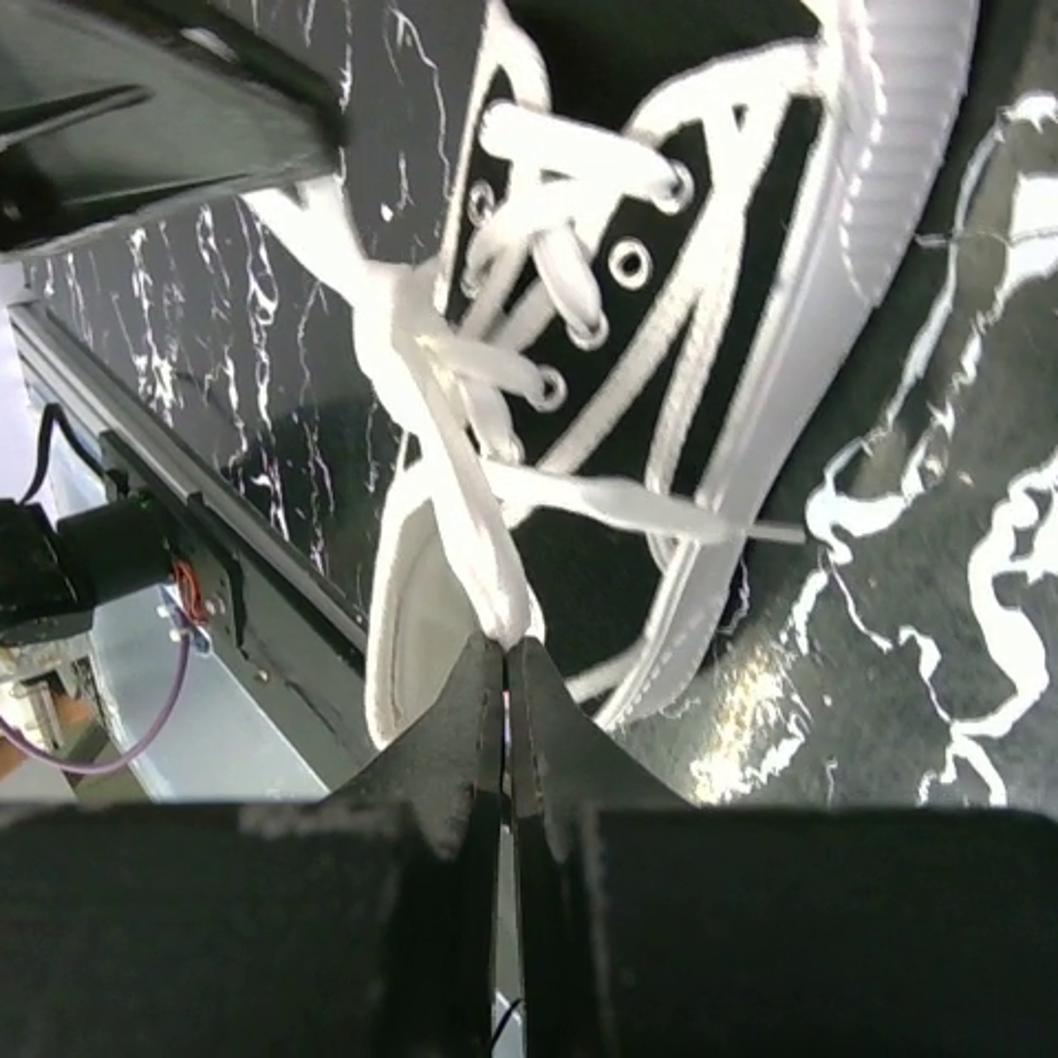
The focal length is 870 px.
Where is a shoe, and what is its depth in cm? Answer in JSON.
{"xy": [649, 296], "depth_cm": 16.9}
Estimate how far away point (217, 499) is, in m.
0.52
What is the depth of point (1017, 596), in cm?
18.4
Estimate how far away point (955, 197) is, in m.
0.17
